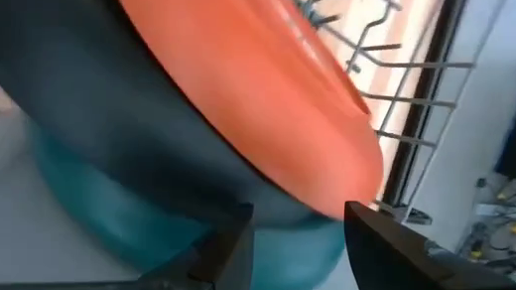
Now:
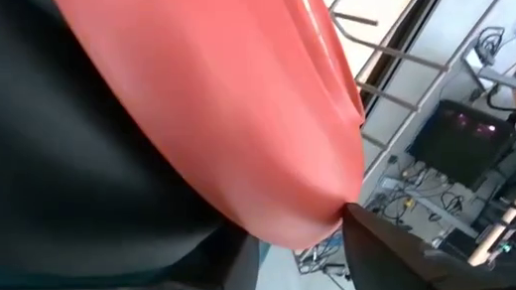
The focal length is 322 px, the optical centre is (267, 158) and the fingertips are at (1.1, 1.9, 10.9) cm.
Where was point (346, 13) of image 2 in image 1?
[372, 45]
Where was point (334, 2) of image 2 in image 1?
[361, 40]
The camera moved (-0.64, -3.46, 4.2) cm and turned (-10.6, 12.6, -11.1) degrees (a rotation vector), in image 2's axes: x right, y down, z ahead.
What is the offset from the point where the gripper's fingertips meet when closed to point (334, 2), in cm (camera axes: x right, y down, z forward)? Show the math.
Same point in image 1: (361, 40)
Lens distortion: small
Without the rotation = (361, 40) rotated by (10.6, -12.6, 11.1) degrees = (320, -10)
Disparity in x = 320 - 334 = -14 px
Pixels from centre = 320 - 267 = 53 px
Depth = (focal length * move right - pixels from centre * move ahead) / disparity = (322 * (-0.64) - 53 * 4.2) / (-14) = (-206.08 - 222.6) / (-14) = -428.68 / (-14) = 30.6 cm
Right of the camera ~ 6.5 cm
Down from the camera ~ -15.0 cm
From the fingertips = (right, down, depth) - fingertips = (6.5, -15.0, 30.6) - (1.1, 1.9, 10.9) = (5.4, -16.9, 19.7) cm
Between the fingers? no
